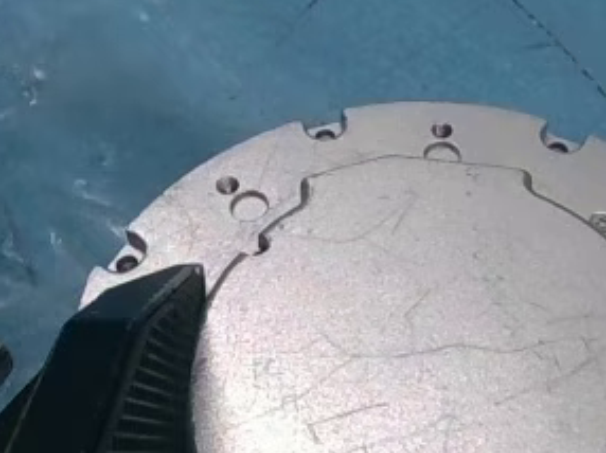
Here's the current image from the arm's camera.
Of the point at 62,81 and the lid at 439,413, the one sitting further away is the point at 62,81.
The z-distance from the camera to the point at 259,208 is 11.2 centimeters.
Measured in 3D, the distance from the point at 287,390 to the lid at 439,413 is 1.7 centimeters.
Seen from the camera, the point at 505,225 lies at a depth of 10.4 centimeters.
The estimated depth of the point at 287,390 from the camera is 9.3 centimeters.
